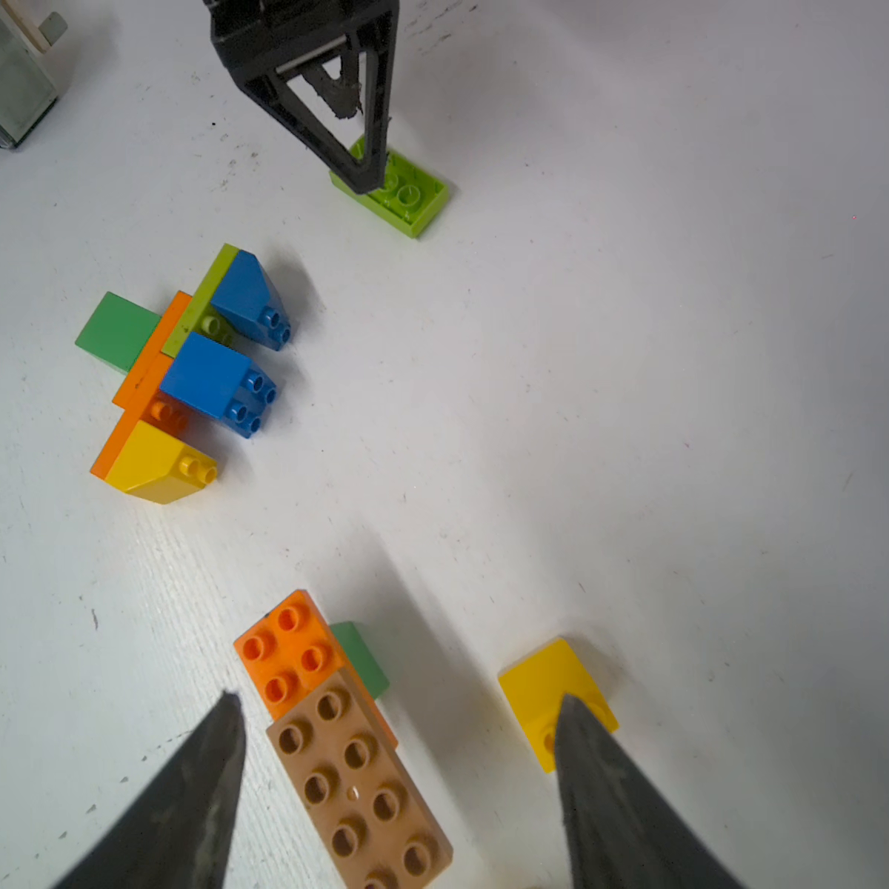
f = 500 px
Lateral avoidance of the small yellow brick at (544, 681): which direction should the gripper move?
a: left
b: right

a

Based on the image, should the gripper go right or left to steer clear of the brown oblong brick at (355, 784)?
a: left
b: right

b

To decrease the distance from the brown oblong brick at (355, 784), which vertical direction in the image should the gripper take?
a: up
b: down

b

